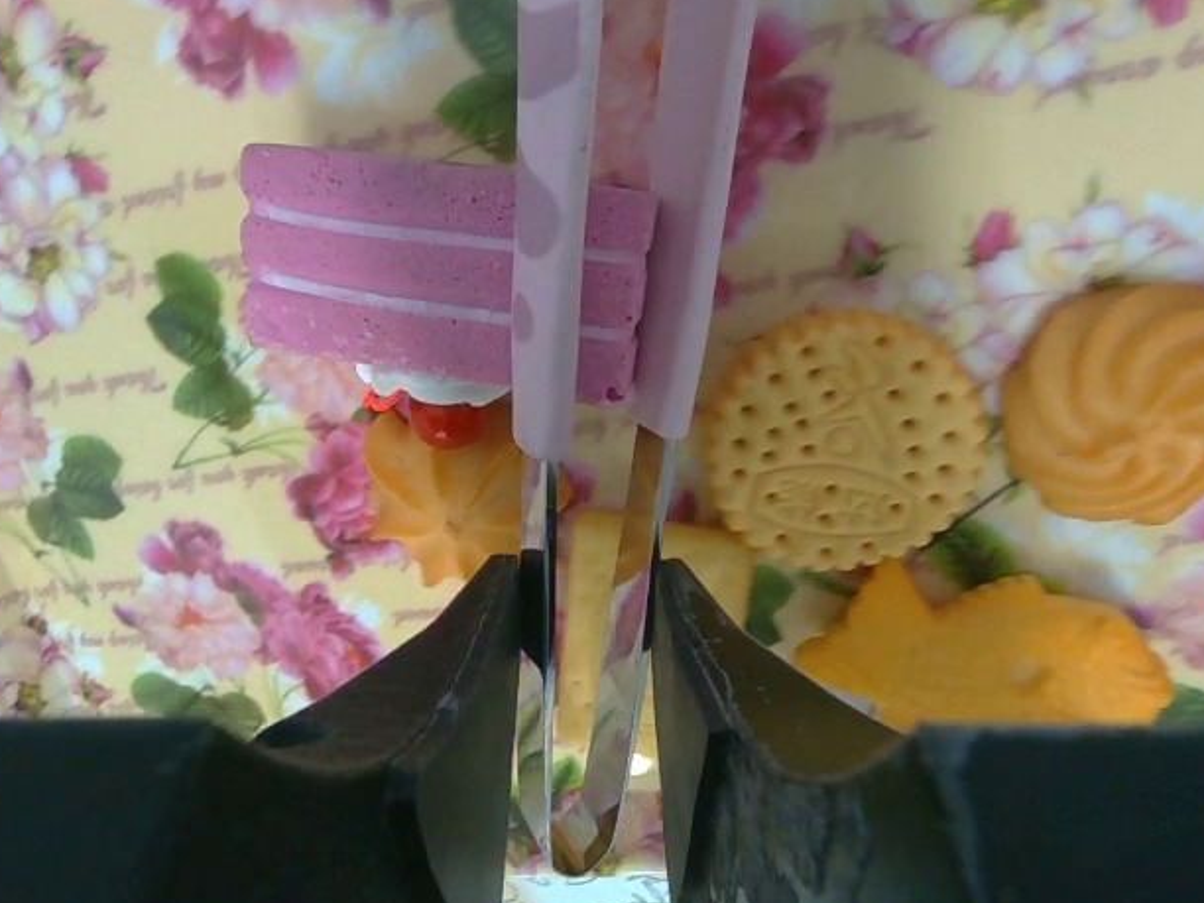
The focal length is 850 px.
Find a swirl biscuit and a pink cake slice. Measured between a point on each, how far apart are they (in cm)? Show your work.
Swirl biscuit: pixel (1138, 388), depth: about 13.2 cm
Pink cake slice: pixel (378, 233), depth: about 12.3 cm
Gap across the image: about 11.9 cm
Depth gap = 13.2 - 12.3 = 0.9 cm
Distance = sqrt(gap across the image^2 + depth gap^2) = sqrt(11.9^2 + 0.9^2) = 11.9 cm
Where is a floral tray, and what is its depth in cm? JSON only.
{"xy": [1022, 144], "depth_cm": 13.4}
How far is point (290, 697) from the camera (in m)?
0.206
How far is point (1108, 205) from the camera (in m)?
0.135
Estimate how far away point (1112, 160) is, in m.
0.133
